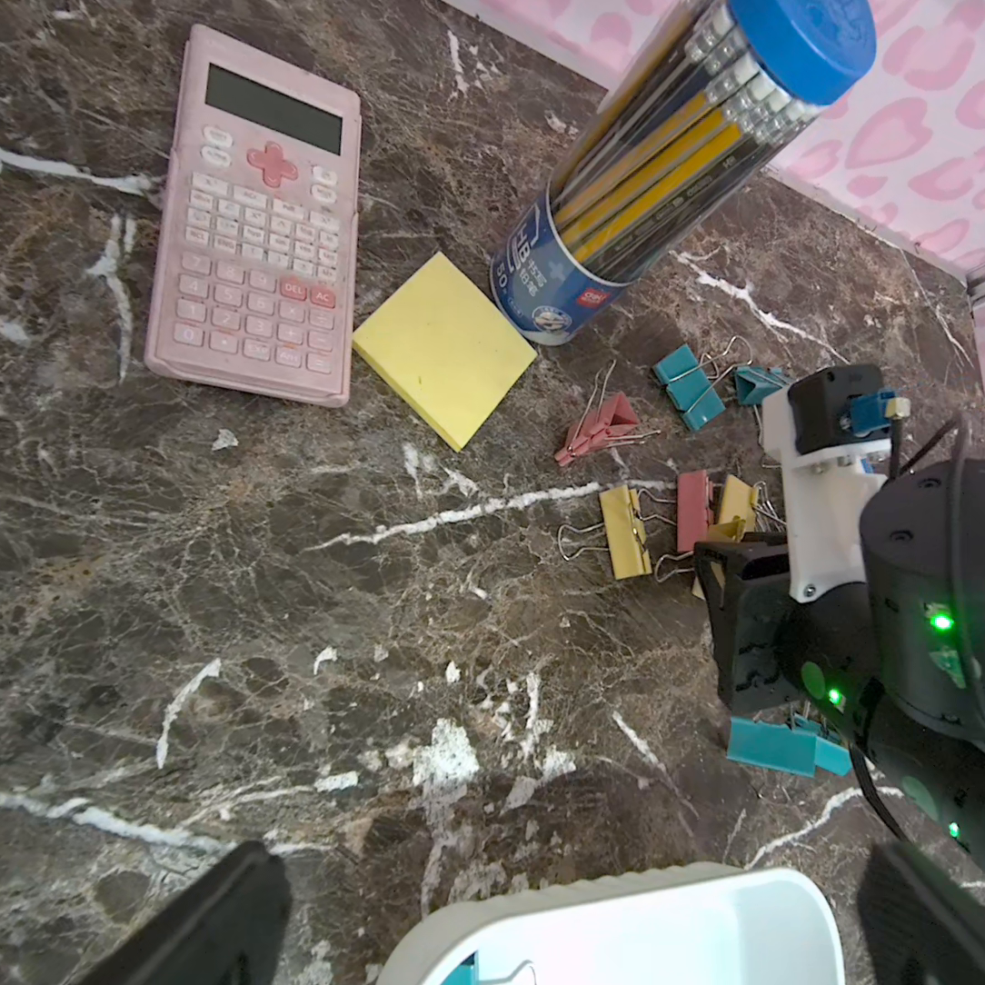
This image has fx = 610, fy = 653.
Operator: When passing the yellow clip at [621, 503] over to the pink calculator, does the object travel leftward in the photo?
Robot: yes
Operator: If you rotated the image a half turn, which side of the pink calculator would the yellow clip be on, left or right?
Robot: left
